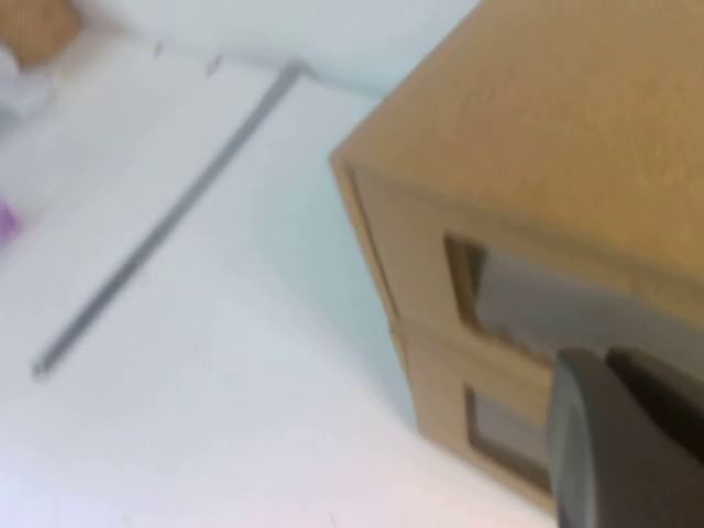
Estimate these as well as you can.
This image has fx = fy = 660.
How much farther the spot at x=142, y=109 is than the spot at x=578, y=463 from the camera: 890 millimetres.
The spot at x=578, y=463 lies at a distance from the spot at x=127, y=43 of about 1180 millimetres.
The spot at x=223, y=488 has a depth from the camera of 532 millimetres.
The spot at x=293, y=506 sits 508 millimetres from the camera.
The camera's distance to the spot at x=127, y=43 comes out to 1108 millimetres.
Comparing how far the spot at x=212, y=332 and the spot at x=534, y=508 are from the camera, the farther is the spot at x=212, y=332.
